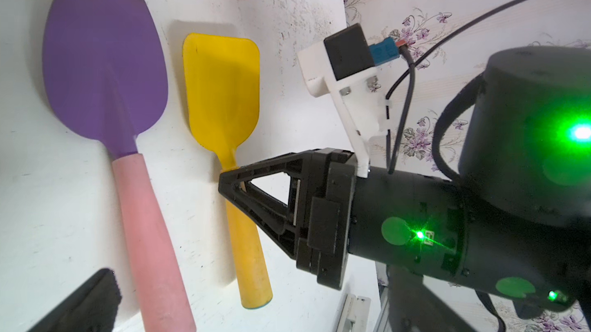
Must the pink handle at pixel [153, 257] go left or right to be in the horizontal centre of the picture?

right

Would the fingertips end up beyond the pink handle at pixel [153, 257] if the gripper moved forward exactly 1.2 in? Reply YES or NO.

NO

